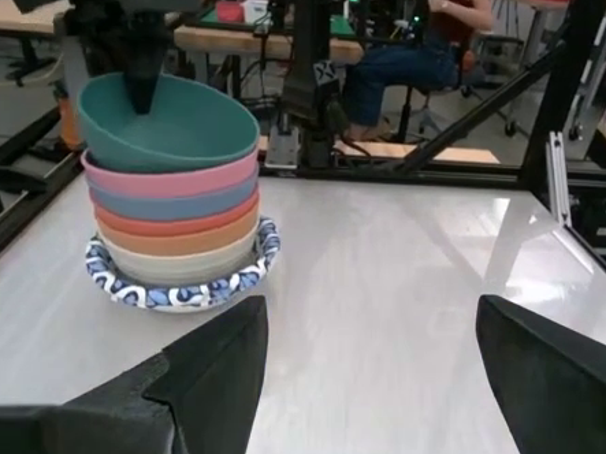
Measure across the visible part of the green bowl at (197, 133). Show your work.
Actual size ≈ 15.0 cm
Opposite edges: (78, 123), (257, 123)
Size in the image = 257 − 78 = 179 px
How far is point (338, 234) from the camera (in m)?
0.648
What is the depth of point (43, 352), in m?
0.405
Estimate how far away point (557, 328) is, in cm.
8.5
